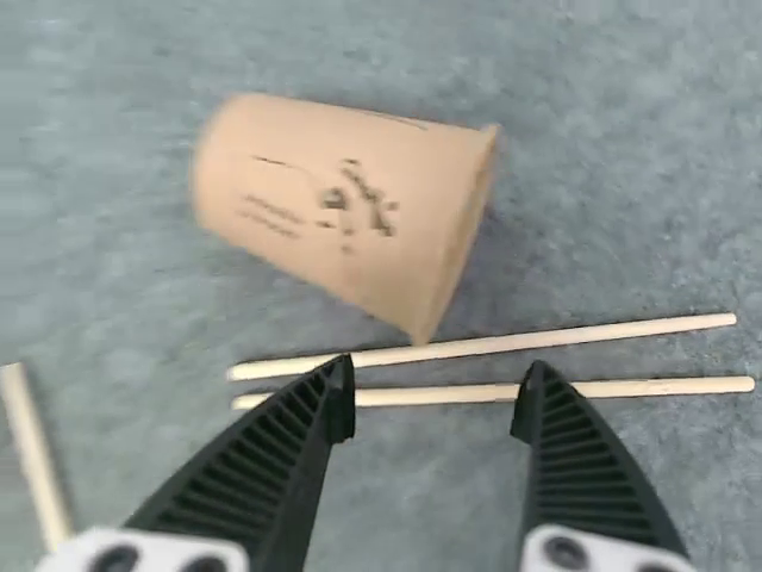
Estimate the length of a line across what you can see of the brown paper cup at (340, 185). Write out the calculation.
Actual span ≈ 6.1 cm
Opposite edges: (326, 289), (351, 108)
Apparent span = √((351 - 326)² + (289 - 108)²) = 183 px
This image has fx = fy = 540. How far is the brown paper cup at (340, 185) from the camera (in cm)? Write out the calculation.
Depth = focal length × actual span / apparent span = 540 × 6.1 / 183 = 18.0 cm
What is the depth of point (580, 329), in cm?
20.9
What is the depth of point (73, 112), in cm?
23.2
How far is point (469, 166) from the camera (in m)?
0.15
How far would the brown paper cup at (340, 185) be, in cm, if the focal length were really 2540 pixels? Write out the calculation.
Depth = focal length × actual span / apparent span = 2540 × 6.1 / 183 = 84.7 cm
